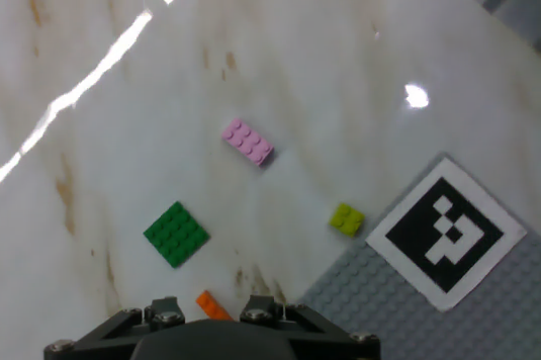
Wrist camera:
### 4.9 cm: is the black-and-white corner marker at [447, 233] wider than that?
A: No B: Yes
B

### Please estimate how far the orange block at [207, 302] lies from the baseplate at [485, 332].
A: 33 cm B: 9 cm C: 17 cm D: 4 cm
C

